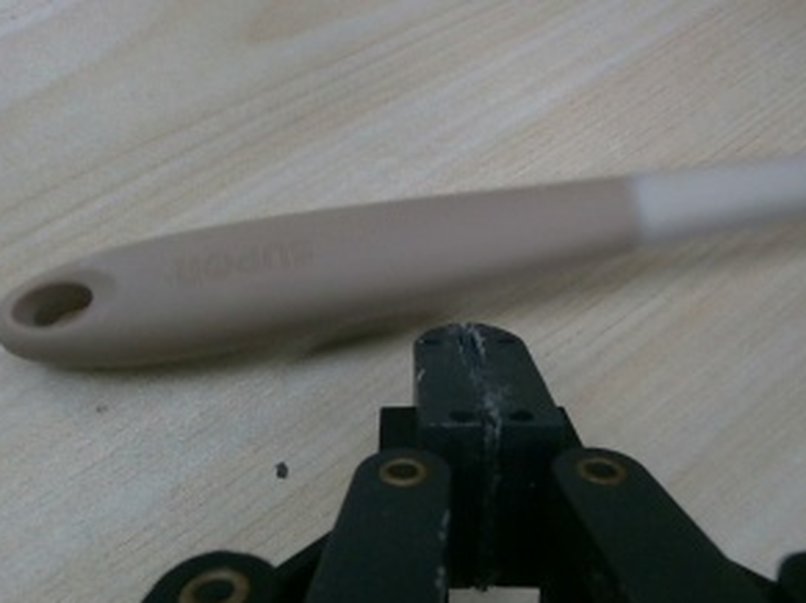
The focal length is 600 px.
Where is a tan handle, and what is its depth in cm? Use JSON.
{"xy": [175, 297], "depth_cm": 10.6}
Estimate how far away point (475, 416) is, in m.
0.077
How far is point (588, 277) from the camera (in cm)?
13.5
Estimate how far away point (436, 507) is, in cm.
6.3
